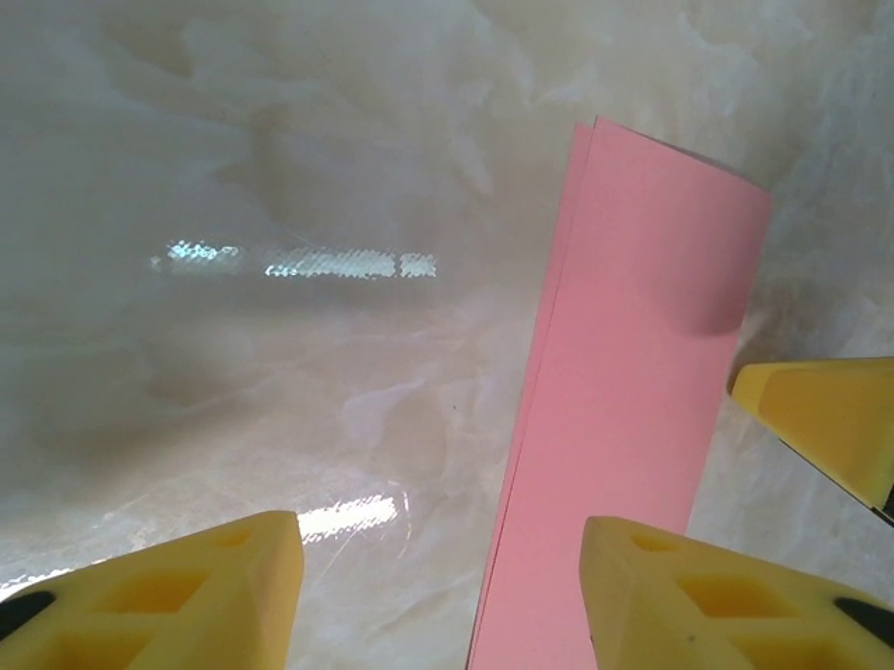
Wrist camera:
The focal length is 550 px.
1. What is the up/down distance the TCP must travel in the tool frame to align with the pink paper at (653, 258)? Answer in a sentence.
Looking through the wrist camera, the vertical separation between the gripper's forward line and the pink paper at (653, 258) is 19 mm up.
2. What is the depth value of the pink paper at (653, 258)? Answer in a sentence.
In this image, the depth of the pink paper at (653, 258) is roughly 173 mm.
3. Based on this wrist cam shot, is the pink paper at (653, 258) left of where the TCP is now? Return a boolean.
false
